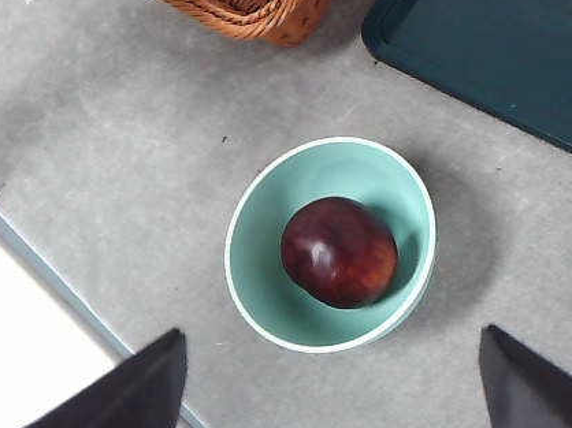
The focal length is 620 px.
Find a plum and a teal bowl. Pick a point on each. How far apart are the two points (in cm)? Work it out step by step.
Plum: pixel (337, 248), depth: about 32.1 cm
Teal bowl: pixel (361, 170), depth: about 35.9 cm
Offset in the image plane: about 4.5 cm
Depth offset = 35.9 - 32.1 = 3.8 cm
Total distance = sqrt(offset in the image plane^2 + depth offset^2) = sqrt(4.5^2 + 3.8^2) = 5.9 cm
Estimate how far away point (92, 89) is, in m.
0.513
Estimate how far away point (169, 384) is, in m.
0.110
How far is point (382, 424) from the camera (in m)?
0.334
